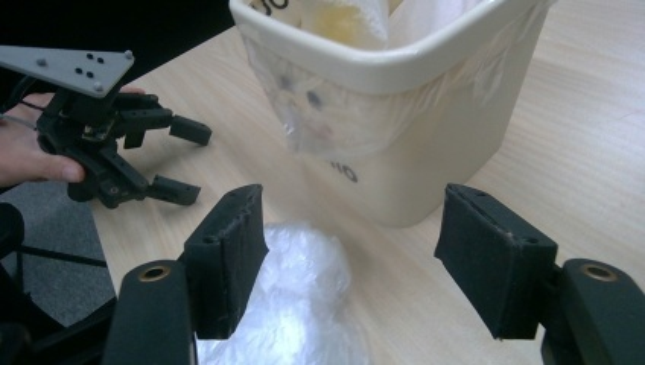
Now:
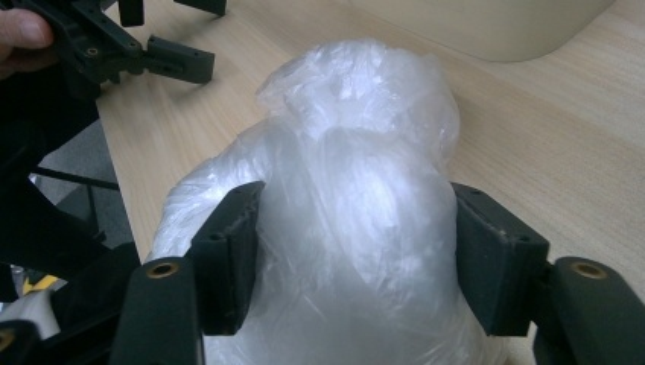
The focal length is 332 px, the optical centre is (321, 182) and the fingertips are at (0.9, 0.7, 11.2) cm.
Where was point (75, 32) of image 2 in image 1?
[103, 176]
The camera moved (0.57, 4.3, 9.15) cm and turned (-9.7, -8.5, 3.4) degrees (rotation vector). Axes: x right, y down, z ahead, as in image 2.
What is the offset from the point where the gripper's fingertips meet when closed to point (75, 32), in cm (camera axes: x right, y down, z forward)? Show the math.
In image 1: (103, 176)
Lens distortion: small
Without the rotation = (103, 176) rotated by (9.7, 8.5, -3.4) degrees = (164, 133)
Disparity in y = 133 - 32 = 101 px
Pixels from centre = 133 - 182 = -49 px
Depth = (focal length · move down - pixels from centre · move ahead) / disparity = (332 · 4.3 - (-49) · 9.15) / 101 = (1427.6 - (-448.35)) / 101 = 1875.95 / 101 = 18.6 cm
Right of the camera ≈ -14.0 cm
Down from the camera ≈ -8.5 cm
Offset = (right, down, depth) - fingertips = (-14.0, -8.5, 18.6) - (0.9, 0.7, 11.2) = (-14.9, -9.2, 7.4) cm
Would closing now pinch that exact spot? no
